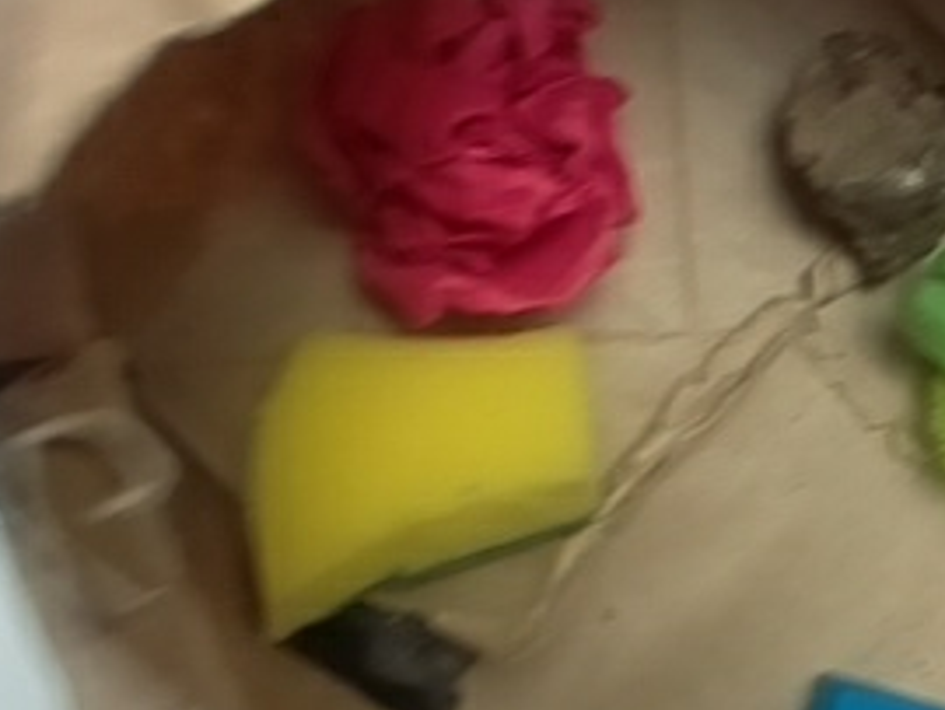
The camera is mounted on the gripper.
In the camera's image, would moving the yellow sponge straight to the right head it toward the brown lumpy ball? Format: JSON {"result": "yes"}
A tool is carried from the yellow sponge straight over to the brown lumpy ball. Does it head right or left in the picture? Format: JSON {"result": "right"}
